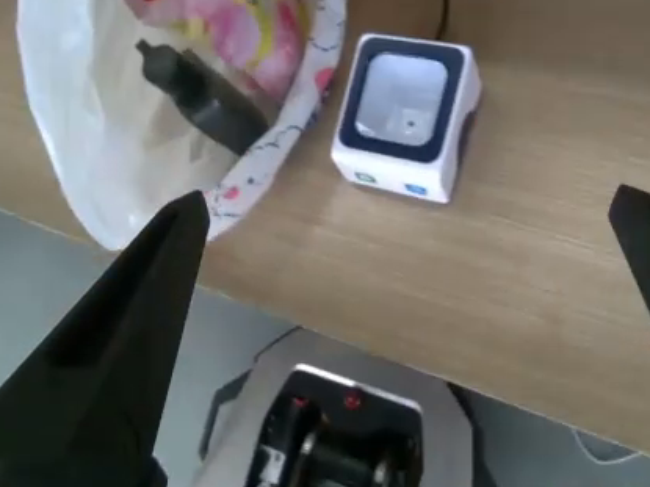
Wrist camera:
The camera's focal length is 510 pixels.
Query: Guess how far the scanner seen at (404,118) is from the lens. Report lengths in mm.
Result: around 389 millimetres
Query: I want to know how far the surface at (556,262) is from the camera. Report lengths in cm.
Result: around 38.7 centimetres
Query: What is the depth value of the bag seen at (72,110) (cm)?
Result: around 41.1 centimetres
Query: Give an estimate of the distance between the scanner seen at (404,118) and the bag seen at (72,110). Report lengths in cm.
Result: around 25.7 centimetres
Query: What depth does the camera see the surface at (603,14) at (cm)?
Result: around 40.5 centimetres
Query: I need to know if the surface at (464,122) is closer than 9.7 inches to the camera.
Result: nope
